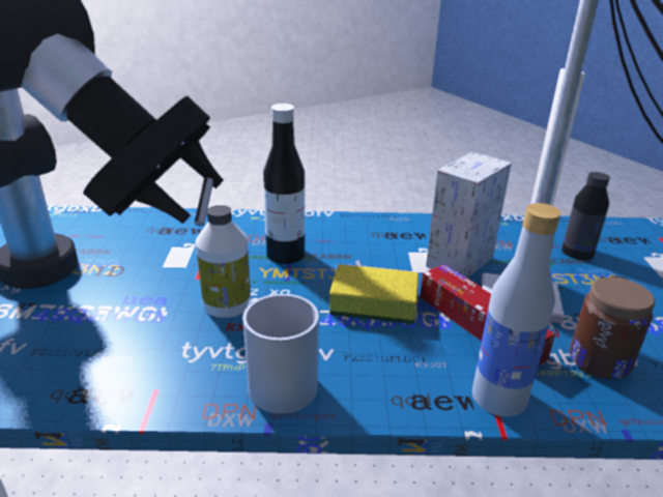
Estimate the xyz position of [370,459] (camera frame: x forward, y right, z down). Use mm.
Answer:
(1619, 110, 596)

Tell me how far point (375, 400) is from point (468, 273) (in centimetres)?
29.0

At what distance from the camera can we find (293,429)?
0.590 m

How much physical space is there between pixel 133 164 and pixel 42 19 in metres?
0.132

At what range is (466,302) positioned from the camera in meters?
0.719

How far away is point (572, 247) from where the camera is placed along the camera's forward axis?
2.917 ft

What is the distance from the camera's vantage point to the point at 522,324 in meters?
0.548

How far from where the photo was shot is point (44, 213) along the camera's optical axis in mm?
781

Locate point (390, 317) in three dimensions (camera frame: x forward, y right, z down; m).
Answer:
(0.744, 0.076, 0.089)

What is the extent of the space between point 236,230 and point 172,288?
0.515 ft

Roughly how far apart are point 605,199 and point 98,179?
2.320ft

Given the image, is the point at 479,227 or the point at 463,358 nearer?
the point at 463,358

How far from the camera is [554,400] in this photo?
0.633 m

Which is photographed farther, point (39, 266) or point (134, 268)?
point (134, 268)

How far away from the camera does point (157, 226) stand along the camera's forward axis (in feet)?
3.135

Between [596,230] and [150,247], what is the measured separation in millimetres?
683

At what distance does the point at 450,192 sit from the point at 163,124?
42.4 centimetres

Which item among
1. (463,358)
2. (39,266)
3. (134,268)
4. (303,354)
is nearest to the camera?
(303,354)

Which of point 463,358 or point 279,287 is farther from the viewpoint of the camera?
point 279,287

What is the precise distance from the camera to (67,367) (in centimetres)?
66.1

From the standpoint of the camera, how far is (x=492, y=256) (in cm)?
88.6

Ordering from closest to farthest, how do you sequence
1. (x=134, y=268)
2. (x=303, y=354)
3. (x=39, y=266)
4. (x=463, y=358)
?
1. (x=303, y=354)
2. (x=463, y=358)
3. (x=39, y=266)
4. (x=134, y=268)

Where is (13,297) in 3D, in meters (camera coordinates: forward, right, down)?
(0.774, -0.430, 0.067)
